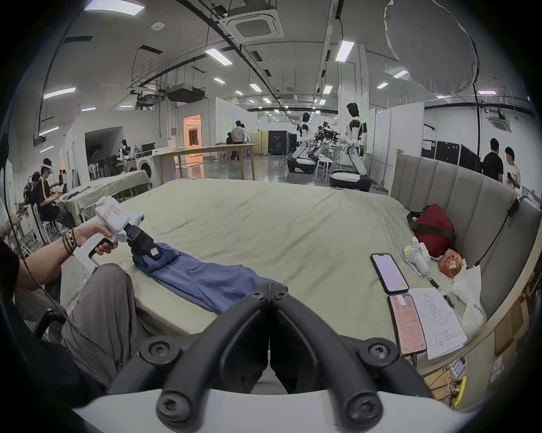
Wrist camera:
Operator: What distance is point (243, 182) from the camera at in cm?
Robot: 124.6 cm
Operator: What distance is point (256, 102) from the camera at in cm?
Robot: 704.9 cm
Operator: What distance is point (331, 264) from the camera at in cm?
Robot: 42.3 cm
Operator: What distance is point (180, 287) from the camera at in cm?
Robot: 31.5 cm
